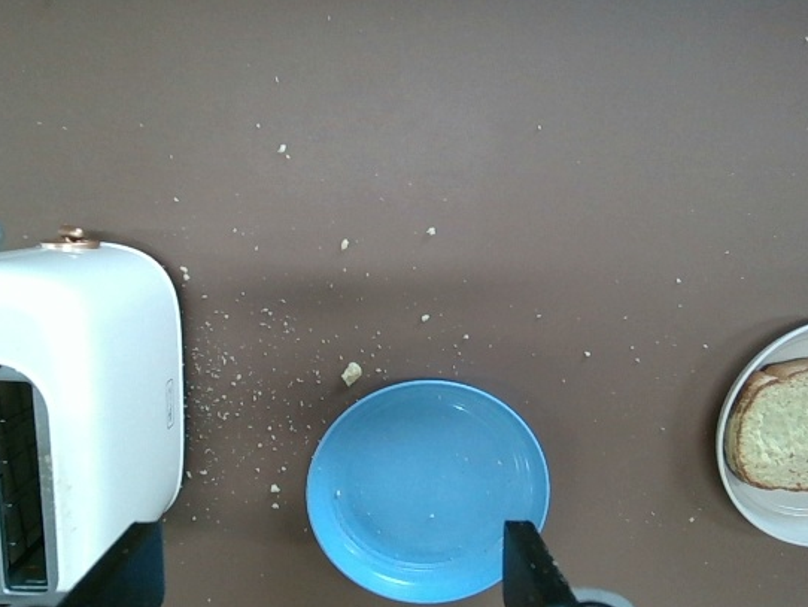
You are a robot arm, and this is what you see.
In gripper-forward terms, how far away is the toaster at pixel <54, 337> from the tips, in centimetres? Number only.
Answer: 14.5
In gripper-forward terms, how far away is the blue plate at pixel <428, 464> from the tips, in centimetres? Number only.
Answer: 31.4
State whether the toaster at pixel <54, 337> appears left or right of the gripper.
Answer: left
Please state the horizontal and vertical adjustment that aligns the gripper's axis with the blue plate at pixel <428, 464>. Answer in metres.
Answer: 0.057 right, 0.091 down
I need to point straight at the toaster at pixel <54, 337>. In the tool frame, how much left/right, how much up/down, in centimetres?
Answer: 15.9 left, 3.8 up
